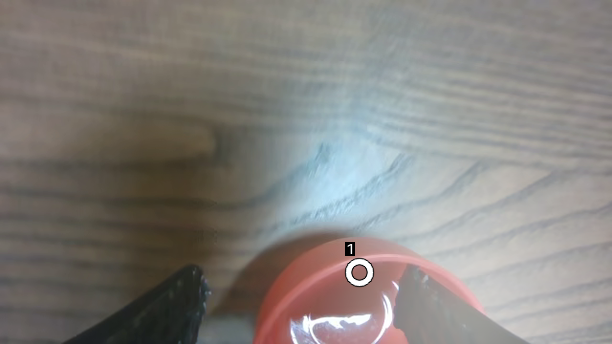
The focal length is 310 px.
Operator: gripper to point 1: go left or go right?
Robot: Right.
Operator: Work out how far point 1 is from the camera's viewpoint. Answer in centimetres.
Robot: 10.4cm.
